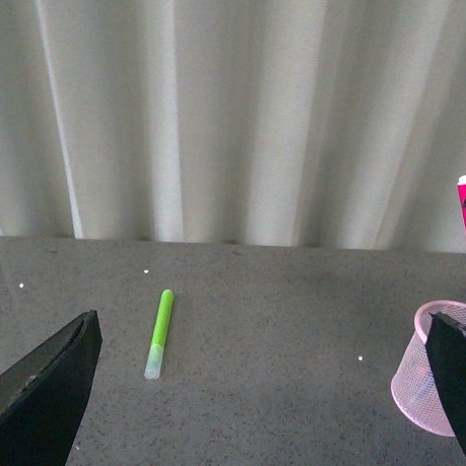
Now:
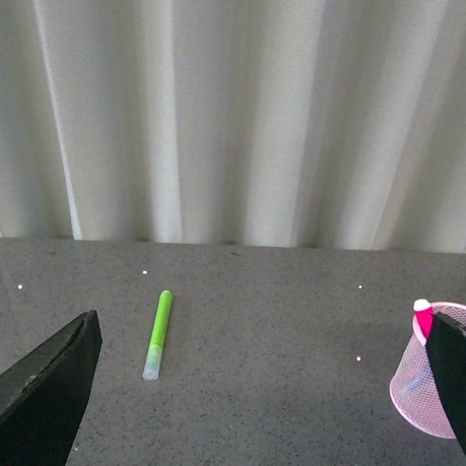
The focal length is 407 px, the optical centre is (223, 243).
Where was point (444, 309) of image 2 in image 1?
[445, 308]
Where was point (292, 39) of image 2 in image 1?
[295, 37]
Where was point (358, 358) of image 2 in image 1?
[360, 358]
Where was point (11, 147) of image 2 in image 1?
[13, 146]
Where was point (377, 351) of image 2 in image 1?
[378, 351]
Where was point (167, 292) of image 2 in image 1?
[168, 292]
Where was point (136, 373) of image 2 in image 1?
[138, 372]
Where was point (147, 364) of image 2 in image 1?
[149, 364]
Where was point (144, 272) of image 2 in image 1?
[146, 271]
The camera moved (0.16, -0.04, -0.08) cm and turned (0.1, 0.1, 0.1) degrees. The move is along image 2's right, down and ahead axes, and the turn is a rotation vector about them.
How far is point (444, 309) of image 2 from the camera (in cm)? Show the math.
Match in image 1: (445, 308)
Lens distortion: small
Corrected for the turn = (445, 308) rotated by (-0.1, -0.1, -0.1) degrees = (444, 308)
Parallax in y = 308 - 309 = -1 px, too small to triangulate
Depth by eye ≈ 40.3 cm
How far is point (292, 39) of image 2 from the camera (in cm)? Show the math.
Match in image 1: (295, 37)
Lens distortion: small
Corrected for the turn = (295, 37) rotated by (-0.1, -0.1, -0.1) degrees = (294, 38)
Parallax in x = 294 - 292 = 2 px, too small to triangulate
Depth by eye ≈ 48.8 cm
